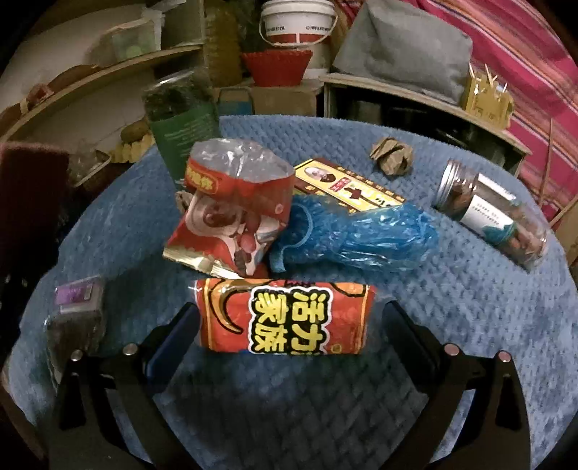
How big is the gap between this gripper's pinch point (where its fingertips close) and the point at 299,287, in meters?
0.022

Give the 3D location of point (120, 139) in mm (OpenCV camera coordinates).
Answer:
(-577, -331, 537)

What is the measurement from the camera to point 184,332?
86 mm

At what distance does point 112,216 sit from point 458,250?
36.5cm

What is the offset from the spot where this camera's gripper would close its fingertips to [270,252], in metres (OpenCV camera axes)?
(-0.013, -0.027, 0.004)

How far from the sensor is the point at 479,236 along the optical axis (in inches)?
6.59

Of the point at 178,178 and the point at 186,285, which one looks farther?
the point at 178,178

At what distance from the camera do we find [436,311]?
0.409ft

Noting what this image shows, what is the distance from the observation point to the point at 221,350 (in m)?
0.109

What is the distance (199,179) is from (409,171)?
241 mm

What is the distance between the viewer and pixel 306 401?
0.096 meters

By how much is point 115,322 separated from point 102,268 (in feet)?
0.210

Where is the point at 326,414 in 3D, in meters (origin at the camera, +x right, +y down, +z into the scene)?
(0.020, 0.095, 0.091)

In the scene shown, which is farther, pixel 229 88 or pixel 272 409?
pixel 229 88

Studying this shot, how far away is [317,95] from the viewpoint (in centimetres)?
56.9

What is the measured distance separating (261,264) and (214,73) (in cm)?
76.8

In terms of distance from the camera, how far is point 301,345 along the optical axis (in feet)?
0.353

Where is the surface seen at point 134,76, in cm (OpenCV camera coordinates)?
(-54.0, -56.0, 47.4)

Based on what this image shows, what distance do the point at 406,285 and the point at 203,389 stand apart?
14.9 centimetres

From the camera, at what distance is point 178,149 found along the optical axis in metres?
0.144

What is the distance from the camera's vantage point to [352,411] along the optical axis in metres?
0.090

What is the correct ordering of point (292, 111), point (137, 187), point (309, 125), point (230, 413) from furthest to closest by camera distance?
point (292, 111) → point (309, 125) → point (137, 187) → point (230, 413)

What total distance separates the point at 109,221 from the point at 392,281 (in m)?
0.287

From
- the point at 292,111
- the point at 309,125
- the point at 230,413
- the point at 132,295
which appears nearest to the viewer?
the point at 230,413

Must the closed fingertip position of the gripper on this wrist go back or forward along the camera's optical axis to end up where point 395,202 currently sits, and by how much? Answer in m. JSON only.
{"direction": "forward", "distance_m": 0.044}

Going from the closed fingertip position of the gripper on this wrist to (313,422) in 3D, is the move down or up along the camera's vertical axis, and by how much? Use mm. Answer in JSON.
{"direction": "down", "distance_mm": 62}

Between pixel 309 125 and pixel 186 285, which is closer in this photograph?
pixel 186 285
